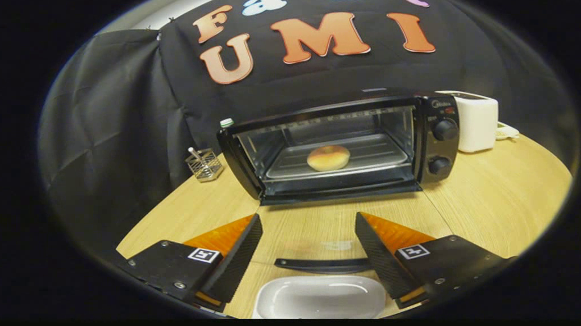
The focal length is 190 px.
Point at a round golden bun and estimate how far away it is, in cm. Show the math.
Location: (328, 157)
Edges: (306, 158), (349, 158)
Apparent span = 349 - 306 = 43 px
Real span ≈ 7.3 cm
Distance from the camera = focal length × real span / apparent span = 190 × 7.3 / 43 = 32.3 cm
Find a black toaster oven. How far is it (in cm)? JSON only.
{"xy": [438, 128], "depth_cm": 20.9}
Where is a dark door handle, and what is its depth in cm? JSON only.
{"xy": [322, 265], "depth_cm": 19.4}
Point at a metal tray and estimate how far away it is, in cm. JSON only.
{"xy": [376, 154], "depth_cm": 32.2}
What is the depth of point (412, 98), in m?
0.214
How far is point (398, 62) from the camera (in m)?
0.567
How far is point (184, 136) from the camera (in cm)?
87.4
